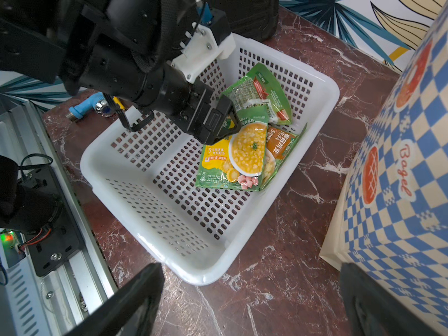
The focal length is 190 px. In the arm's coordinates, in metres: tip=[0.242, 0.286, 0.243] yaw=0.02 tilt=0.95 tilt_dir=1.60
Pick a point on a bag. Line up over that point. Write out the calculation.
Bag: at (436, 188)
Going straight down, the gripper lands at: (252, 273)
Error right in the picture ≈ 0.100 m
Error up in the picture ≈ 0.038 m
Picture right, in the arm's axes = (cos(yaw), sin(yaw)) = (cos(0.02), sin(0.02)) = (1.000, 0.020)
Picture up, in the arm's axes = (-sin(yaw), cos(yaw)) = (-0.020, 1.000)
Move = error right × picture right + error up × picture up = 0.100 × (1.000, 0.020) + 0.038 × (-0.020, 1.000) = (0.099, 0.040) m
New position = tip + move = (0.242, 0.286) + (0.099, 0.040) = (0.341, 0.326) m
Length of the move = √(0.099² + 0.040²) = 0.107 m
Already lined up (within 0.02 m)? 0.107 ≥ 0.02, so no
